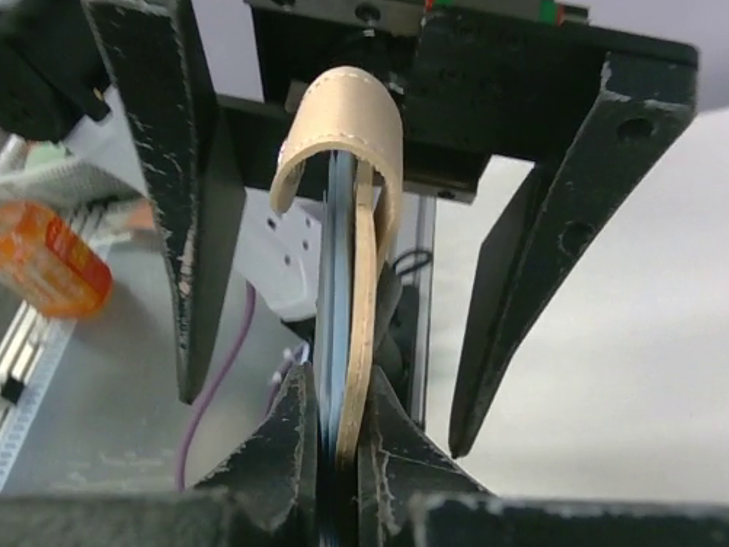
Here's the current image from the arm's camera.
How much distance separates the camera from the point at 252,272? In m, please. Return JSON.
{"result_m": 0.442}
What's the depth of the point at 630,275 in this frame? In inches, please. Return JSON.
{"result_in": 21.7}
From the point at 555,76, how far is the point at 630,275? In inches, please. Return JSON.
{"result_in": 17.6}
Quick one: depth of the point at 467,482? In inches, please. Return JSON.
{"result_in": 3.1}
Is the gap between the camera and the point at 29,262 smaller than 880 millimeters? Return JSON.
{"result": true}
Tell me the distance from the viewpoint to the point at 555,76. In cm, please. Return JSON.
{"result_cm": 14.8}
